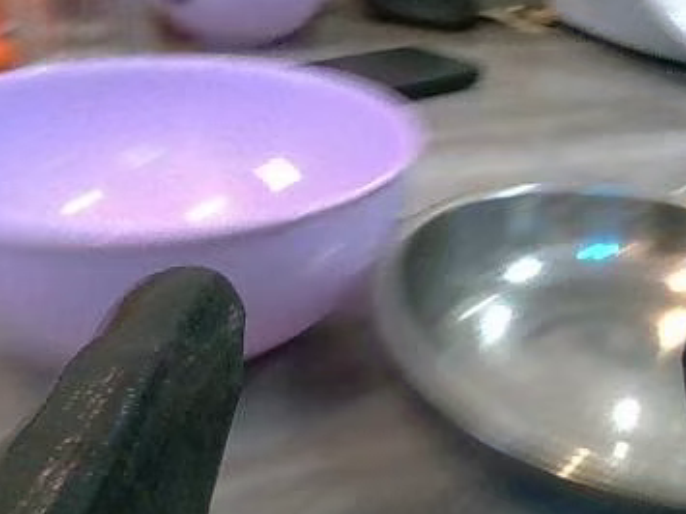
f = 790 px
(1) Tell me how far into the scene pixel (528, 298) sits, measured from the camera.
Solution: About 0.249 meters
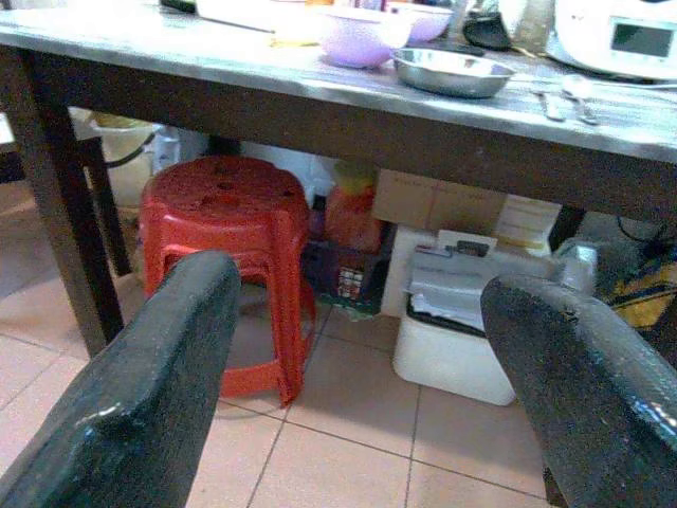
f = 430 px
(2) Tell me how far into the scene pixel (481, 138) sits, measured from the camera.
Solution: About 0.497 meters
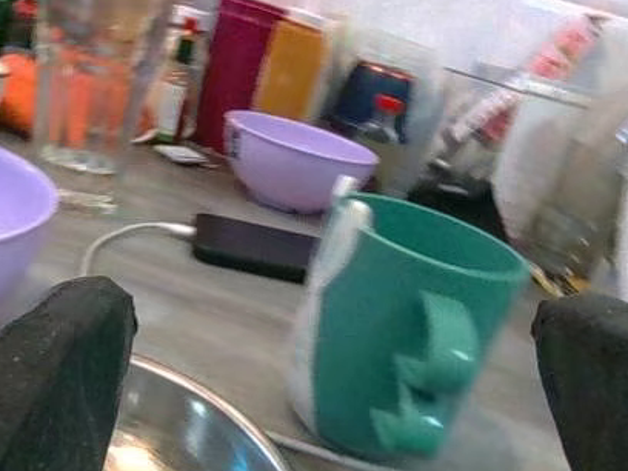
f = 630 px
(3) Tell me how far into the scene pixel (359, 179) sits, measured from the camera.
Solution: About 0.541 meters
